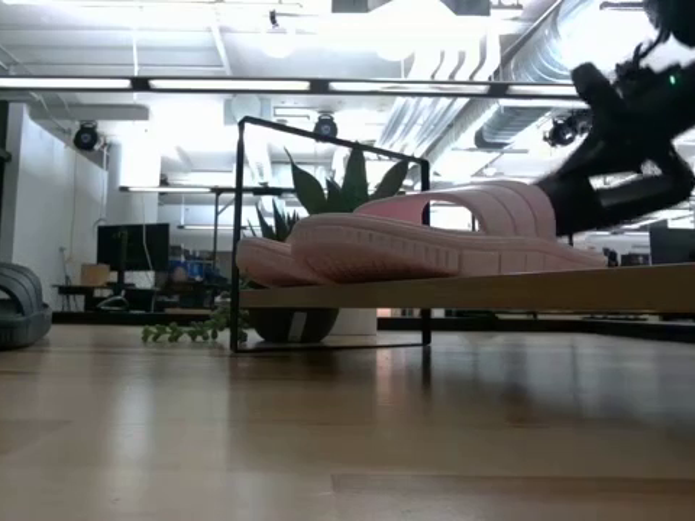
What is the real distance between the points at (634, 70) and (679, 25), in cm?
5.4
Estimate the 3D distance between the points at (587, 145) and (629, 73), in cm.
8.1
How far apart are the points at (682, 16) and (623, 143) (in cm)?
12.6
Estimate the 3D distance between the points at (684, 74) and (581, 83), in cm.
9.0
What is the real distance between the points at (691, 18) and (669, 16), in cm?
2.2
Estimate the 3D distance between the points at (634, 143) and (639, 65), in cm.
8.3
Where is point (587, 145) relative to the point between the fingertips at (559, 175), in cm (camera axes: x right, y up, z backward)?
1.4, 2.9, 3.1
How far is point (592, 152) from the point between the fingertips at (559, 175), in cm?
5.6
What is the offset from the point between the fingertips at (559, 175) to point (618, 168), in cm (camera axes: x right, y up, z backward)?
3.7, -0.1, 5.0
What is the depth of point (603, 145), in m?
0.497
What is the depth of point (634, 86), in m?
0.498
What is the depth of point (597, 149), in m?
0.504
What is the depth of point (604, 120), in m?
0.498
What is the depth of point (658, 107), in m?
0.465
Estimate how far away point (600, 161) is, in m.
0.528
